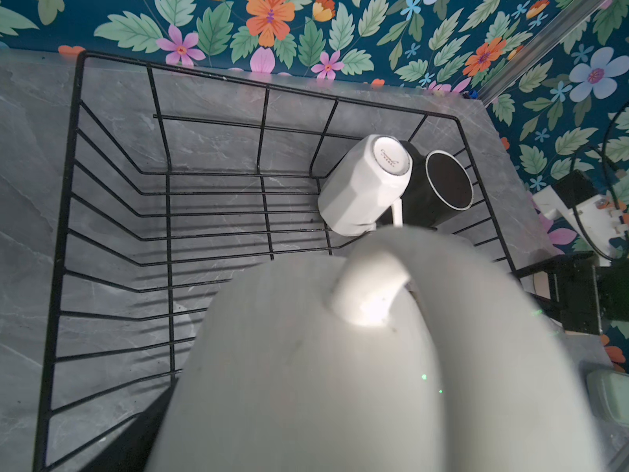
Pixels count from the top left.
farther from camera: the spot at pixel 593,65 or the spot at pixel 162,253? the spot at pixel 593,65
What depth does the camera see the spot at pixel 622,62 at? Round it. 49 centimeters
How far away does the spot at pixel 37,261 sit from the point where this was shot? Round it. 26 centimeters
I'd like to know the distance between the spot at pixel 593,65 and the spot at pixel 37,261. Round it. 94 centimeters
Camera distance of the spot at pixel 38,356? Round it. 24 centimeters
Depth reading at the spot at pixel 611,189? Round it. 39 centimeters
